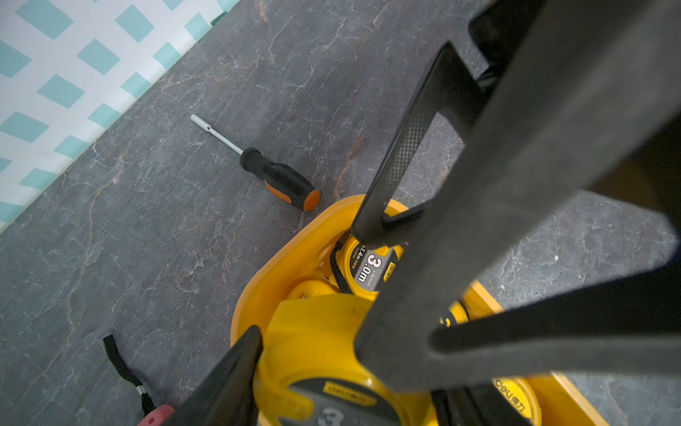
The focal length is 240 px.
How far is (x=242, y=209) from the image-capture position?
0.868ft

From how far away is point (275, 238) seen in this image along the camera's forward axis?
251 mm

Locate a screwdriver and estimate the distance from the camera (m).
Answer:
(281, 176), 0.232 m

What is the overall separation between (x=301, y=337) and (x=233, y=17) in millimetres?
414

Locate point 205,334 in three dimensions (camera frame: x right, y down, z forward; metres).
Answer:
(-0.139, 0.120, 0.238)

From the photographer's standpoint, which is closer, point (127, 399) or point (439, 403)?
point (439, 403)

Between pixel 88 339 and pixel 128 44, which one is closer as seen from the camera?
pixel 88 339

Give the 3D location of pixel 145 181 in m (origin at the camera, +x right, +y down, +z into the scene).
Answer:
(-0.244, -0.028, 0.292)

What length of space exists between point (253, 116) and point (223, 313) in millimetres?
210

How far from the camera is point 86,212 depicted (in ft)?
0.965

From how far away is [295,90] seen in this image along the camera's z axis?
29.1cm

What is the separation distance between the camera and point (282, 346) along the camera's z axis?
7.3 centimetres

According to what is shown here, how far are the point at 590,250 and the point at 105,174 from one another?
53.3cm

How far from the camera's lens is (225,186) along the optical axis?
27.4 cm

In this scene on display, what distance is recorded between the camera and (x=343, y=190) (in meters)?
0.252

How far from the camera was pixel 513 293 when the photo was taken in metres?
0.208

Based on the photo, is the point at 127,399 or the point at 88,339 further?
the point at 88,339

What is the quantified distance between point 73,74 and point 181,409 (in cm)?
42.3
